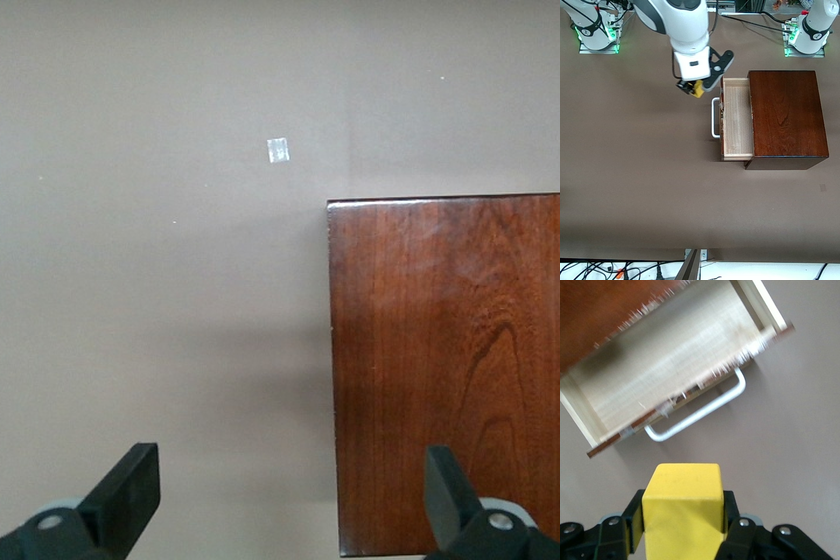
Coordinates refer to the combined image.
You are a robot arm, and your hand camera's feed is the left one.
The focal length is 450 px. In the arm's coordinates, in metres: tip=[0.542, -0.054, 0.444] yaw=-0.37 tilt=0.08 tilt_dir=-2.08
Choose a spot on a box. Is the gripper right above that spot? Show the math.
Box: pixel (476, 363)
Going straight down, the gripper lands at: (318, 277)
Gap right in the image ≈ 0.146 m
Gap up in the image ≈ -0.053 m
Image right, in the arm's axes = (cos(yaw), sin(yaw)) = (cos(-0.37), sin(-0.37)) = (0.932, -0.362)
Image up, in the arm's axes = (-sin(yaw), cos(yaw)) = (0.362, 0.932)
Move = gap right * image right + gap up * image up = 0.146 * (0.932, -0.362) + (-0.053) * (0.362, 0.932) = (0.117, -0.102) m
Target = tip + move = (0.542, -0.054) + (0.117, -0.102) = (0.659, -0.156) m
Length of the move = sqrt(0.117^2 + (-0.102)^2) = 0.155 m
Lined up (within 0.02 m)? 0.155 >= 0.02, so no
